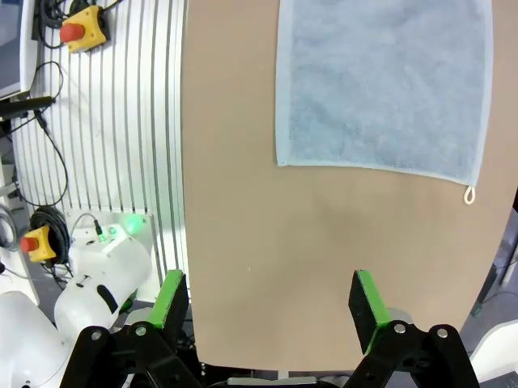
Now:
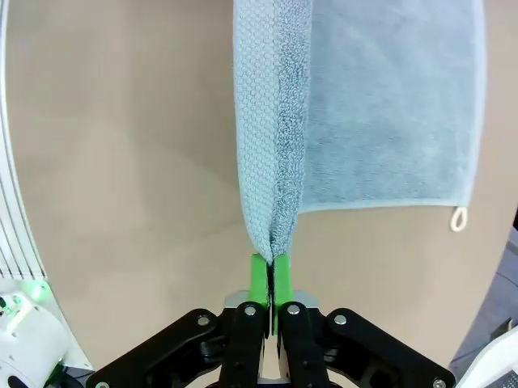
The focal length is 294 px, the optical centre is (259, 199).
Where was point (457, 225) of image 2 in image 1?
[468, 200]
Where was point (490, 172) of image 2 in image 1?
[492, 166]
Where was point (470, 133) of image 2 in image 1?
[478, 137]
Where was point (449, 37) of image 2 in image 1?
[468, 73]
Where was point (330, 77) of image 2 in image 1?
[394, 91]
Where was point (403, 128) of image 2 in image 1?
[434, 127]
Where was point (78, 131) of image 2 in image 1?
[243, 97]
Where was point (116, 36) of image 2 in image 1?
[277, 46]
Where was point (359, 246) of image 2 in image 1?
[402, 198]
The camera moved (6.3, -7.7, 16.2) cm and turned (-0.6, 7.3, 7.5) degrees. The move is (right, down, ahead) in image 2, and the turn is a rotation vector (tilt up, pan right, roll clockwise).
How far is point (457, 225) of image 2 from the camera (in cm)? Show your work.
In image 1: (468, 200)
Lens distortion: too large to triangulate
Depth ≈ 28.8 cm
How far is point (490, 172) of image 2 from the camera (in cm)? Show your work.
In image 1: (492, 166)
Lens distortion: too large to triangulate
Depth ≈ 26.9 cm
